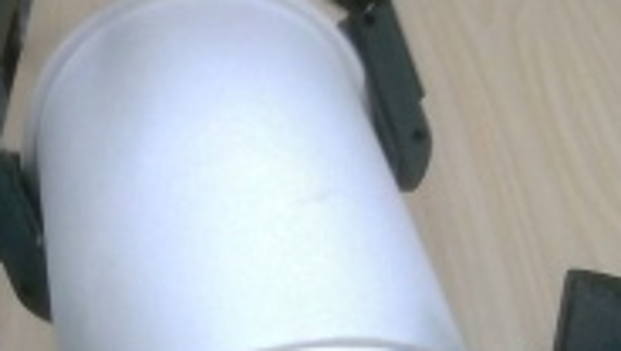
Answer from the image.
- What's the distance from my viewpoint to the spot at pixel (217, 325)?
A: 14 cm B: 7 cm C: 20 cm D: 10 cm
- D
- how much behind the spot at pixel (99, 79) is the spot at pixel (460, 102)
A: 132 cm B: 41 cm C: 23 cm D: 74 cm
- C
- closest to cam between the spot at pixel (254, 126) and the spot at pixel (484, 278)?
A: the spot at pixel (484, 278) B: the spot at pixel (254, 126)
- B
- Along the viewing direction, how far away is the spot at pixel (528, 1)?
A: 27 cm B: 11 cm C: 17 cm D: 43 cm
- D
- need distance the spot at pixel (254, 126) to the spot at pixel (217, 325)
A: 7 cm B: 2 cm C: 4 cm
- C
- Guess how far the spot at pixel (339, 1) is from the lens.
A: 31 cm B: 57 cm C: 17 cm D: 9 cm
- C
- Find the real distance, not the image one, between the spot at pixel (528, 1) and the spot at pixel (460, 102).
A: 10 cm B: 21 cm
- A
